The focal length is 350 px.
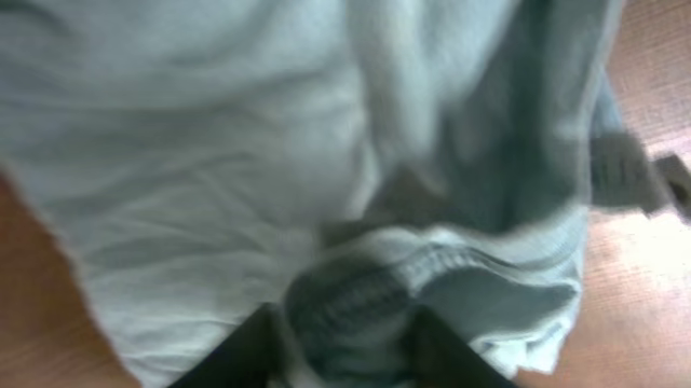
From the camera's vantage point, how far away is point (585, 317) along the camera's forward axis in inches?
6.14

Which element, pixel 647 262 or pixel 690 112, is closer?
pixel 690 112

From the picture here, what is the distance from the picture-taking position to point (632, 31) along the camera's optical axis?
4.34 inches

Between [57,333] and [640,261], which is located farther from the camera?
[57,333]

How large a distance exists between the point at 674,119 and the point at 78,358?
0.330 meters

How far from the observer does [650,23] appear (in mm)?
109

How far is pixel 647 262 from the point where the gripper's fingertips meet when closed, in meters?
0.133

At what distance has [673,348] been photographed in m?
0.156

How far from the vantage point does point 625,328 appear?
0.155 metres

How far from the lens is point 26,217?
0.591ft

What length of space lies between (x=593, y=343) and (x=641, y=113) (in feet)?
0.350

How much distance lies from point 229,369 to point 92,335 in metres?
0.206

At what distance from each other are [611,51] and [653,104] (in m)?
0.025

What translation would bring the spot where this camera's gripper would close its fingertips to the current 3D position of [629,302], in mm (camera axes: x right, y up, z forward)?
(124, -12, 55)

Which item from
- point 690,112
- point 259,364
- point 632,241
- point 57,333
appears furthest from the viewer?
point 57,333

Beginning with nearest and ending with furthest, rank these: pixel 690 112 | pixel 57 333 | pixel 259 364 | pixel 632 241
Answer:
pixel 259 364 → pixel 690 112 → pixel 632 241 → pixel 57 333

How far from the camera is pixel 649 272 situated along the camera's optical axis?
143 millimetres

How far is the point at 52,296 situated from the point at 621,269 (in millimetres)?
292

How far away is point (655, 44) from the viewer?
0.111 metres

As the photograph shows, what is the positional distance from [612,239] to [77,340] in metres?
0.293

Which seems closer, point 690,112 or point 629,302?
point 690,112

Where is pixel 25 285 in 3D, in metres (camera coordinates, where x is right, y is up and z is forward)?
(-0.184, -0.053, 0.202)

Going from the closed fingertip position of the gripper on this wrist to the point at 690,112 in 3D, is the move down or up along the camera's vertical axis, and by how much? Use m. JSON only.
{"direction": "up", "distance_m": 0.062}

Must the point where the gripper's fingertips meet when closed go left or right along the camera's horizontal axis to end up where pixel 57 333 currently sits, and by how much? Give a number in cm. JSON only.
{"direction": "left", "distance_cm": 17.7}

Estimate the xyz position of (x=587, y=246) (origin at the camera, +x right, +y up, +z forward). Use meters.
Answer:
(0.100, -0.022, 0.142)

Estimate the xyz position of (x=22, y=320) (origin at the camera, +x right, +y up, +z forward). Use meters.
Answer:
(-0.199, -0.079, 0.216)

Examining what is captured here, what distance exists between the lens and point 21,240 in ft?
0.615
